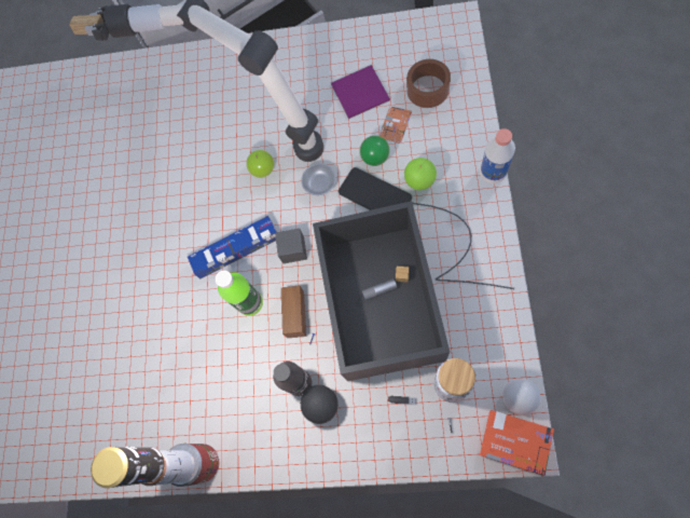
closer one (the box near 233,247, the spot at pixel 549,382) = box near 233,247
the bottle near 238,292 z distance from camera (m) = 1.08
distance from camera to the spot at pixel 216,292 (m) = 1.24
